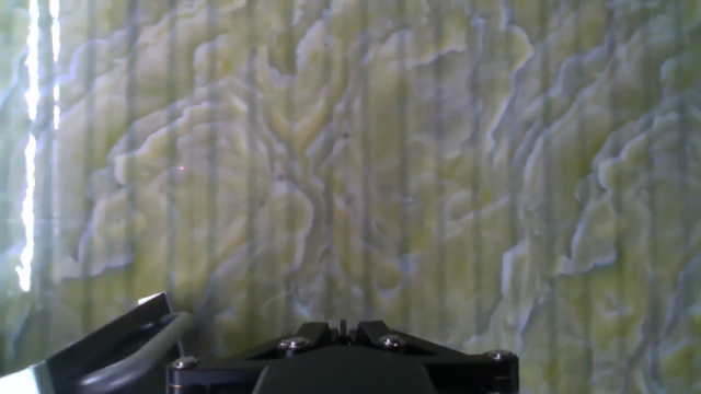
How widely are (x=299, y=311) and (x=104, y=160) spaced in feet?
0.81

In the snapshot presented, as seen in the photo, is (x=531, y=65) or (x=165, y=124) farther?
(x=531, y=65)

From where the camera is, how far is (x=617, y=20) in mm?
558

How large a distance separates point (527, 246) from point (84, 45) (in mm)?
504

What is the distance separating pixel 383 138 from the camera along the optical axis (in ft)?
1.73

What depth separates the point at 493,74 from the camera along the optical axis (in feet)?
1.77

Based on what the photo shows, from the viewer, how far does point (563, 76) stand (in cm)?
54.8

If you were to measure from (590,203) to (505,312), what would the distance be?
0.502 ft

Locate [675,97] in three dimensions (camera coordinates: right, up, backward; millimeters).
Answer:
(363, 107, -560)

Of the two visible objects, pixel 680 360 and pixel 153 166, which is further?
pixel 680 360

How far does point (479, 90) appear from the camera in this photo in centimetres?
53.8

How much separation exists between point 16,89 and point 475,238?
0.49 m

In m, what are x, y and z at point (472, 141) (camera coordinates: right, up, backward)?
(0.129, 0.055, -0.535)

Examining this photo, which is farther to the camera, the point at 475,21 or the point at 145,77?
the point at 475,21

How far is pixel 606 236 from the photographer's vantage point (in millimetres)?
545

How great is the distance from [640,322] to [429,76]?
35.4 centimetres

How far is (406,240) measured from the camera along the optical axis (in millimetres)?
524

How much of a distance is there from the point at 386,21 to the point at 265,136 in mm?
179

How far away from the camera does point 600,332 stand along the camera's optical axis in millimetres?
539

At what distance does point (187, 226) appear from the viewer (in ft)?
1.65

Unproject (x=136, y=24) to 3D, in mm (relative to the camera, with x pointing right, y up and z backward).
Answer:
(-221, 171, -507)
